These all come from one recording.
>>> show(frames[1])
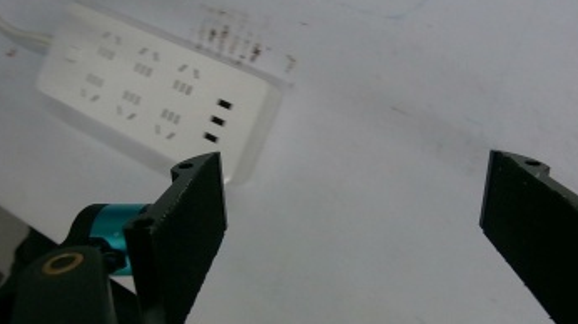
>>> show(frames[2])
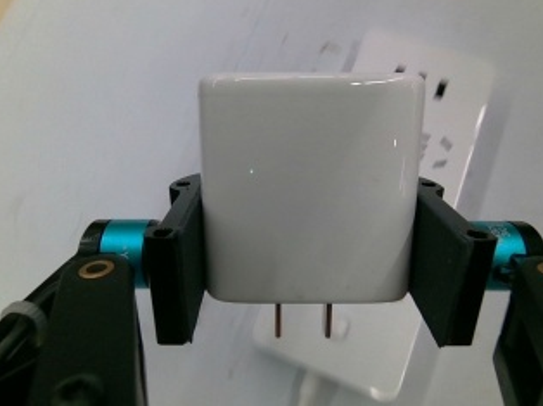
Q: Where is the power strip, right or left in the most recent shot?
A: Right
